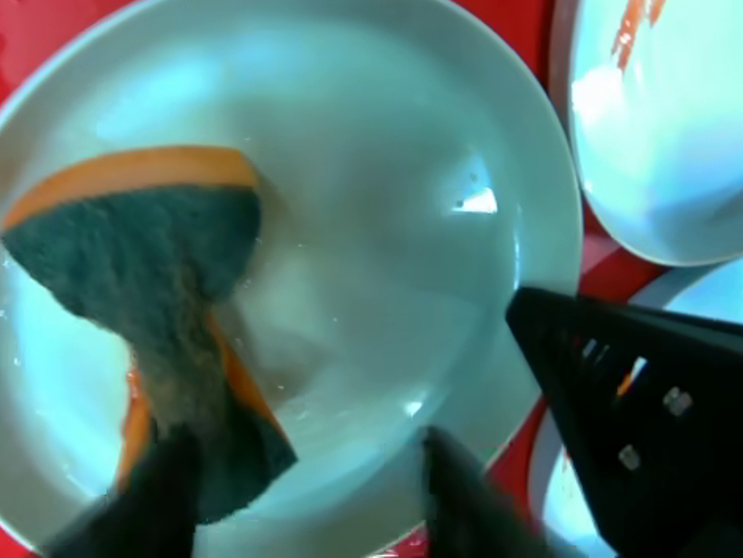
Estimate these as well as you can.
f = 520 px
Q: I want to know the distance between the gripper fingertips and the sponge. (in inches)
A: 2.2 in
